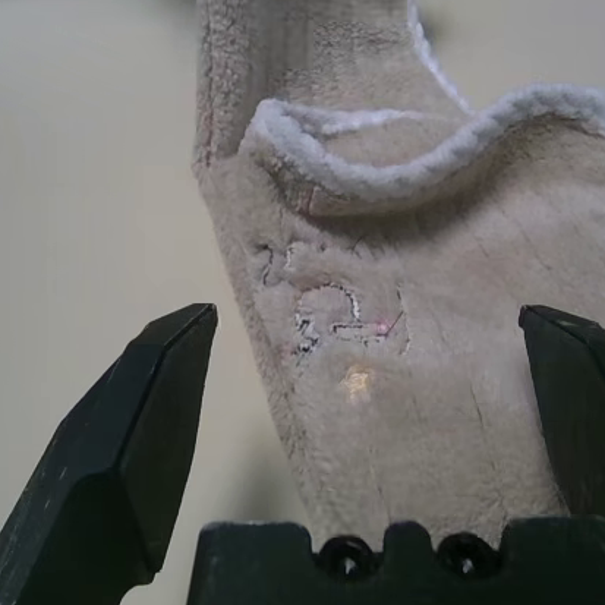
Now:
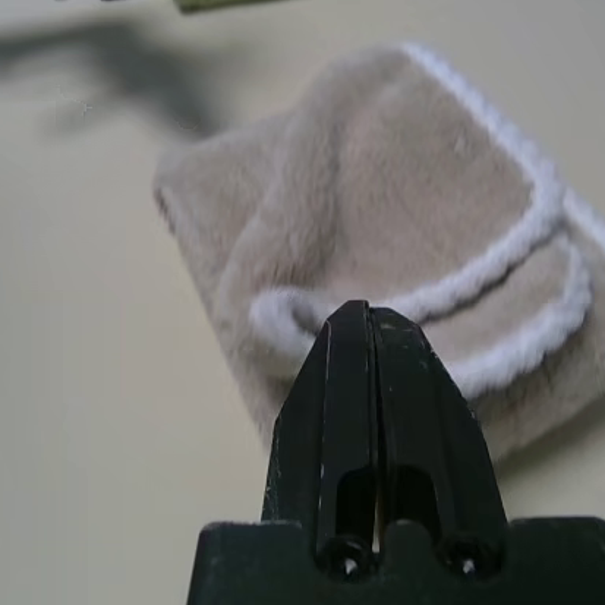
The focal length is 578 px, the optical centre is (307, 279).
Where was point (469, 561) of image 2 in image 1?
on the gripper
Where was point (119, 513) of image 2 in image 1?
out of view
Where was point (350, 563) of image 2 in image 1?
on the gripper
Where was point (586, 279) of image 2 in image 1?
out of view
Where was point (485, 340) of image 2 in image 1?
out of view
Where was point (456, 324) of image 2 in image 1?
out of view
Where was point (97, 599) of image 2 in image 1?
out of view
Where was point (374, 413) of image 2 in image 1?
on the gripper
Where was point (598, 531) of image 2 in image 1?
on the gripper
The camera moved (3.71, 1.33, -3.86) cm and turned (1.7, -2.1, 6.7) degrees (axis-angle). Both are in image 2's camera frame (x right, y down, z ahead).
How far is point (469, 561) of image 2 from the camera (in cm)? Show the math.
Match in image 1: it moves with the camera, so can't triangulate
Estimated depth ≈ 6.6 cm
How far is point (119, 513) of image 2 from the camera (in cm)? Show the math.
Match in image 1: out of view, so can't triangulate
Estimated depth ≈ 17.0 cm
